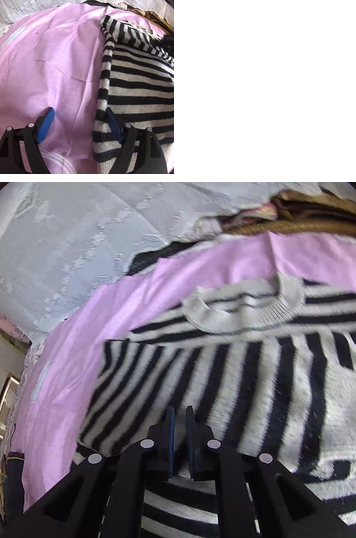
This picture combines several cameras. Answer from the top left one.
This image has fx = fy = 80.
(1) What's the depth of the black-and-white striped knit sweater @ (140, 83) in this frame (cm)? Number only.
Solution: 12.9
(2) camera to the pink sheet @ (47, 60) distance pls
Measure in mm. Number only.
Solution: 129
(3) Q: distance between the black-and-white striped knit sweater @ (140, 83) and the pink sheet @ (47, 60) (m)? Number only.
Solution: 0.175
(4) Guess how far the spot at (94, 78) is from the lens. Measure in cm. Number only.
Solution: 13.1
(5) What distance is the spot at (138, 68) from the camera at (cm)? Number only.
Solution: 14.3
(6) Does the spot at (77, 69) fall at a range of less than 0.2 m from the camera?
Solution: yes
